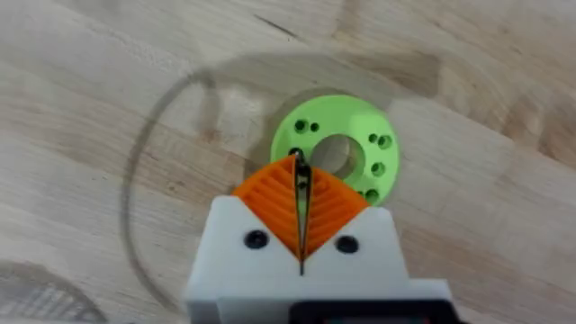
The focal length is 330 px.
sensor-to-bright green disc located at (335, 154) distance (centimeters)	22.9
Euclidean the bright green disc located at (335, 154)–the spot at (550, 146) (centimeters)	17.1
depth at the spot at (320, 163) (centimeters)	23.2
the spot at (411, 24) camera distance (centimeters)	22.6
depth to the spot at (554, 281) (centimeters)	27.7
